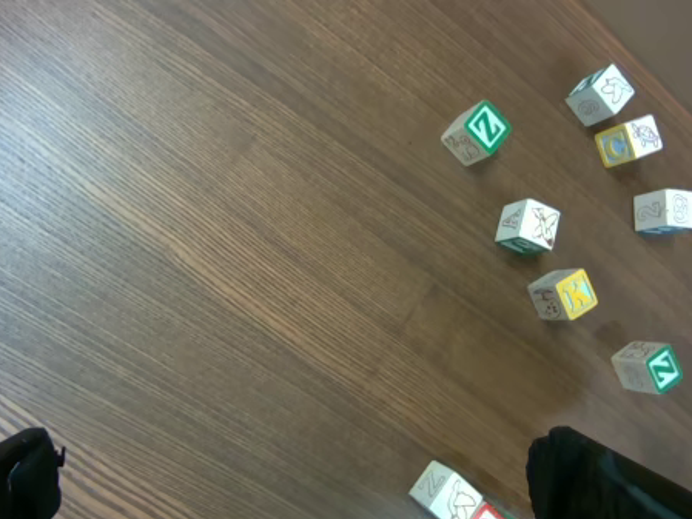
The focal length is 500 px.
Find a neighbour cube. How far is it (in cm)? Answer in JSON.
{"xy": [603, 91], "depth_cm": 38.5}
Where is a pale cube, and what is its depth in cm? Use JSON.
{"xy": [665, 214], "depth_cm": 39.5}
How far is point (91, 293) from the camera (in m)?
0.30
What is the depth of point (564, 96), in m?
0.41
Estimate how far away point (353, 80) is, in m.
0.36
